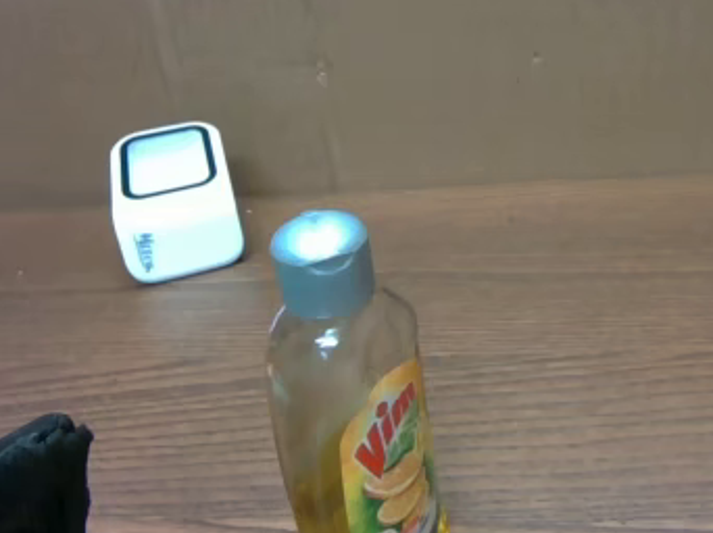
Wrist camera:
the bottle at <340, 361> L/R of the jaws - Left.
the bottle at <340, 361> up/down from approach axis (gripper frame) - Down by 68 mm.
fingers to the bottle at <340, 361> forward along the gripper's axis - 109 mm.
